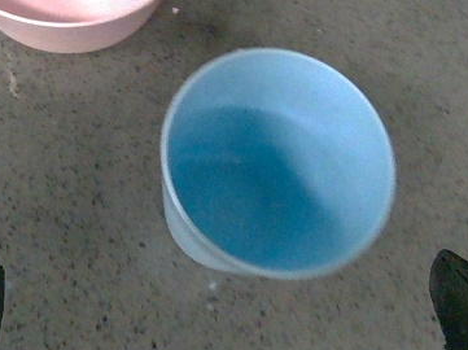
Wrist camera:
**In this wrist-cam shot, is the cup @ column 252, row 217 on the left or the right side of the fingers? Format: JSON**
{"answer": "right"}

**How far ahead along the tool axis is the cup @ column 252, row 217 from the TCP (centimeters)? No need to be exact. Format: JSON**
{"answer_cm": 11}

